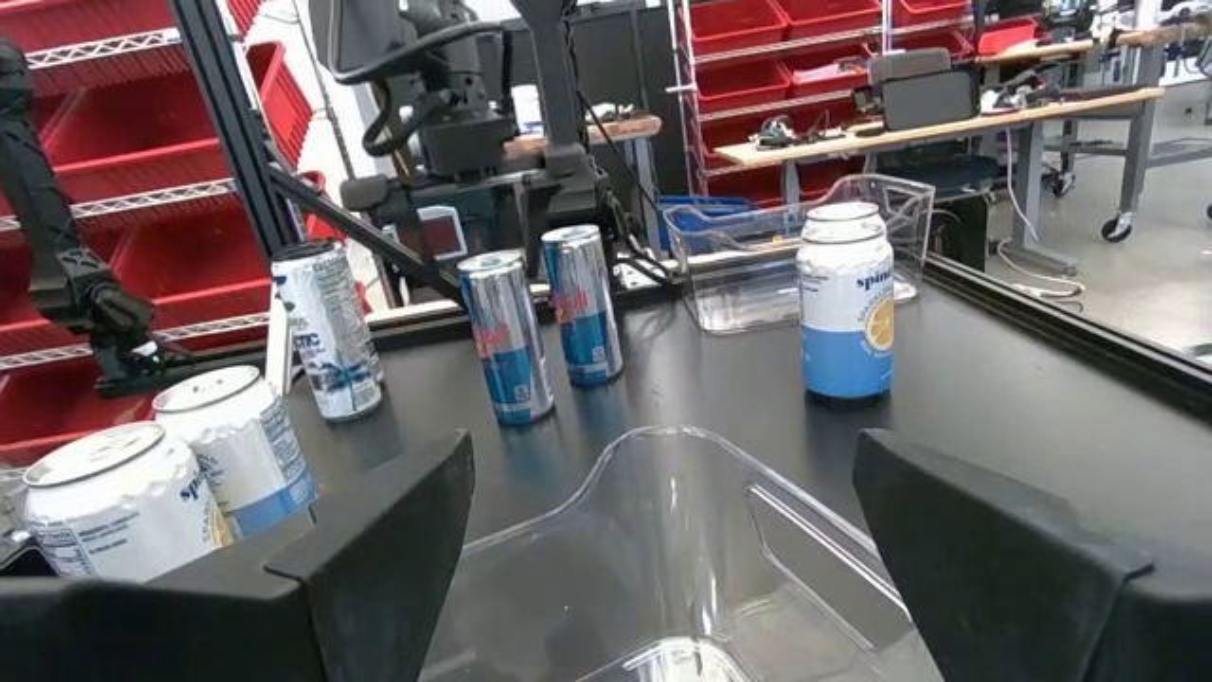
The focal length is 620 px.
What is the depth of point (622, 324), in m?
0.711
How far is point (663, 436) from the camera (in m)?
0.460
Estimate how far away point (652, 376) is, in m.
0.566
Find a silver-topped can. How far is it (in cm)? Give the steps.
Position in the image: (313, 275)
Edge pixels: (301, 244), (358, 415)
Size in the image = √((358 - 301)² + (415 - 244)²) = 180 px
True size ≈ 16.9 cm
Depth = focal length × true size / size in the image = 620 × 16.9 / 180 = 58.2 cm
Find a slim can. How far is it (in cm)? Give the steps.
Position in the image: (578, 277)
Edge pixels: (569, 229), (596, 384)
Size in the image = √((596 - 569)² + (384 - 229)²) = 157 px
True size ≈ 14.2 cm
Depth = focal length × true size / size in the image = 620 × 14.2 / 157 = 56.1 cm
